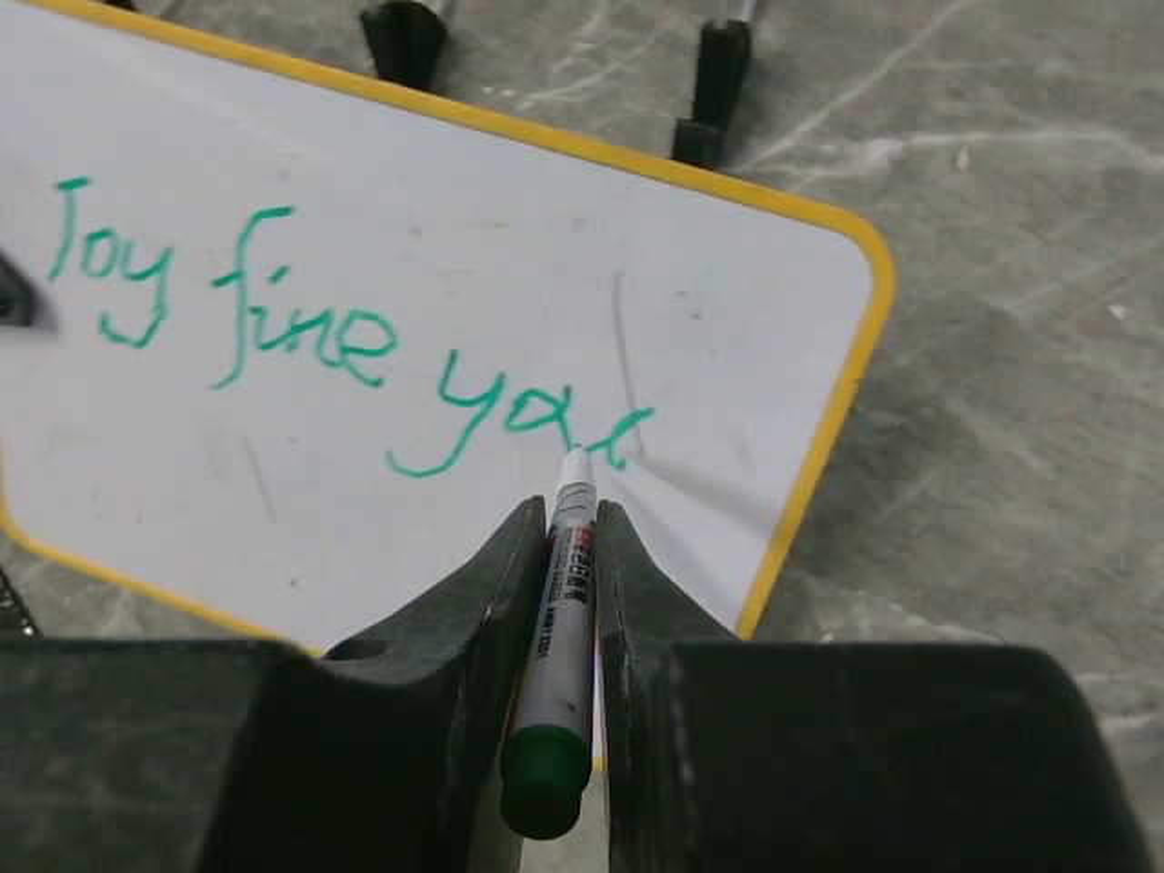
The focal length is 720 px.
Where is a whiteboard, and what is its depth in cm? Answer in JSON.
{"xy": [346, 301], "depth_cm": 23.8}
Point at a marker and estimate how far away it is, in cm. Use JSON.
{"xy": [548, 746], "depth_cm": 8.1}
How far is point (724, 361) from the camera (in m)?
0.221
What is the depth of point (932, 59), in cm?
27.3
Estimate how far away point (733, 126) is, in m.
0.294
